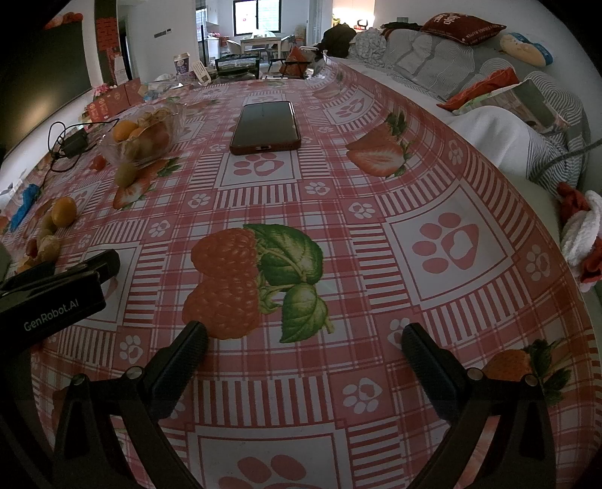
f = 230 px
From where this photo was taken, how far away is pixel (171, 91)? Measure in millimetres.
603 millimetres
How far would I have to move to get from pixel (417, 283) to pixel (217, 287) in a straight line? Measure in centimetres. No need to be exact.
12 centimetres
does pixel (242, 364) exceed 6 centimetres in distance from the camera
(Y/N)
Y
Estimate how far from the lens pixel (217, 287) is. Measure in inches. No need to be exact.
5 inches
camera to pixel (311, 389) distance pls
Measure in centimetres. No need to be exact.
9 centimetres
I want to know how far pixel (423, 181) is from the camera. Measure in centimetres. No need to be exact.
16 centimetres
